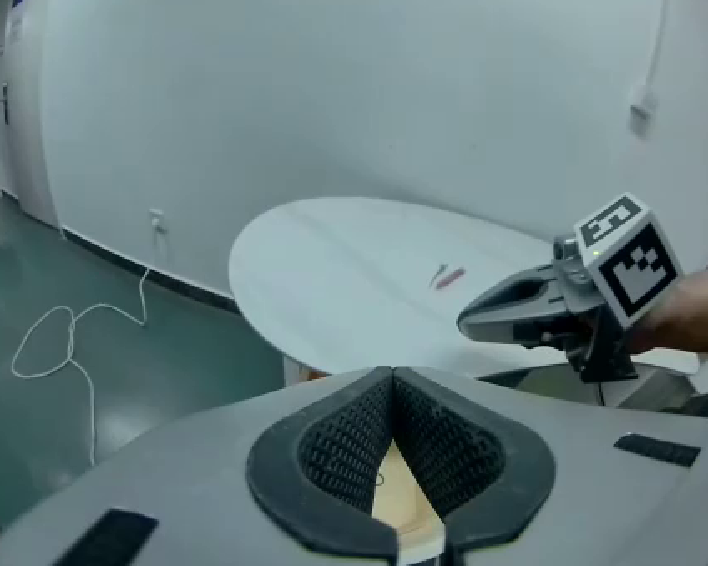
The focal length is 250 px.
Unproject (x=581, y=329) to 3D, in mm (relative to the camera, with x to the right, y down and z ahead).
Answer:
(188, 47, 164)

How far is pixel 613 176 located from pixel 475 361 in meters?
0.889

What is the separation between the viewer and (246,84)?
64.8cm

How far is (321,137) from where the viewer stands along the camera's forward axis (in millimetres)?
710

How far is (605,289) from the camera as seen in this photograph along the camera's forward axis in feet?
0.416

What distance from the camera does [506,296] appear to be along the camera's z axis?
0.238m

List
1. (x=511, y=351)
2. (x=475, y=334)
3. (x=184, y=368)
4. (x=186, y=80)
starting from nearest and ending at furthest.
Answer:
(x=475, y=334), (x=511, y=351), (x=186, y=80), (x=184, y=368)

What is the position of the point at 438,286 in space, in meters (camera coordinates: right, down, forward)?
(0.145, 0.008, 0.421)

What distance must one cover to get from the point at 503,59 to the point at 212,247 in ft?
4.235

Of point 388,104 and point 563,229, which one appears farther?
point 563,229

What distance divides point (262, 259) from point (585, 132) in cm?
96.7

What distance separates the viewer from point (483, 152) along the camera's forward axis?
633 mm

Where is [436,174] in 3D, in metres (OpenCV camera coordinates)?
(0.253, -0.334, 0.704)

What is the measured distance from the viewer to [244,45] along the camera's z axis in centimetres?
57.4

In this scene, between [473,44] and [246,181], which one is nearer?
[473,44]

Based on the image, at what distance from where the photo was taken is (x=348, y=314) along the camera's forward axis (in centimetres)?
33.6

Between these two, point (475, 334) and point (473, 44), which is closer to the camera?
point (475, 334)

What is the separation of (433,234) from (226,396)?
0.989 metres

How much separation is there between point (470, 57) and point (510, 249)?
566 millimetres

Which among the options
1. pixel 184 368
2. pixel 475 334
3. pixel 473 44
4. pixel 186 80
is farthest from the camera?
pixel 184 368

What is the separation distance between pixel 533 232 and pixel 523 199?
0.134 m

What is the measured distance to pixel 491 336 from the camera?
211 mm

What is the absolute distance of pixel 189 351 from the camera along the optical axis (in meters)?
1.063
